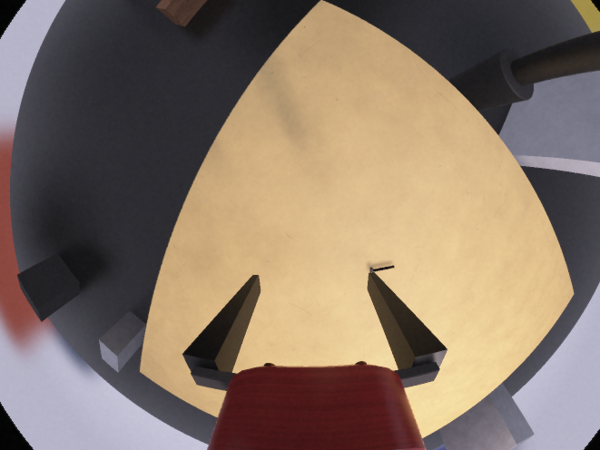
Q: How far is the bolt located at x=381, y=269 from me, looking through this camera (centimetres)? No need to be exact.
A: I'd estimate 27 centimetres.
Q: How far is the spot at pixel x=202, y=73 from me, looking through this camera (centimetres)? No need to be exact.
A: I'd estimate 92 centimetres.
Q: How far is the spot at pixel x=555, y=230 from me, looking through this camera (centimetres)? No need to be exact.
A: I'd estimate 95 centimetres.
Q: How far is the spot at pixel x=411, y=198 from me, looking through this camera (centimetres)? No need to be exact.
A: I'd estimate 25 centimetres.
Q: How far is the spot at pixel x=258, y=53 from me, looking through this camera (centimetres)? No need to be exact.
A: I'd estimate 88 centimetres.
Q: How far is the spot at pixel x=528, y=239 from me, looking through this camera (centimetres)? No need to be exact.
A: I'd estimate 25 centimetres.
